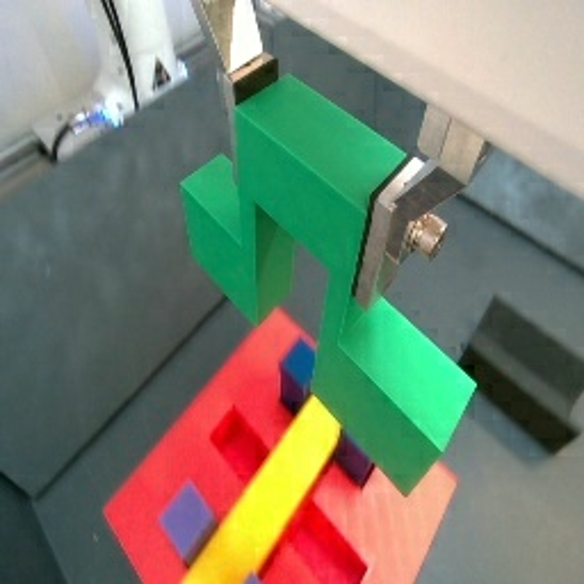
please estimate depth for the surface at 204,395 14.4 in
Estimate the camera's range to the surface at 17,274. 14.0 in
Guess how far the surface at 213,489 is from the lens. 12.7 in
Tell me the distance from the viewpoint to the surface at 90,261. 15.5 in
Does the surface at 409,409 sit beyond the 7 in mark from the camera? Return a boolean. False
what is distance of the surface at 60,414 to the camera 14.9 in
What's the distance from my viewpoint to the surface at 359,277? 5.2 in
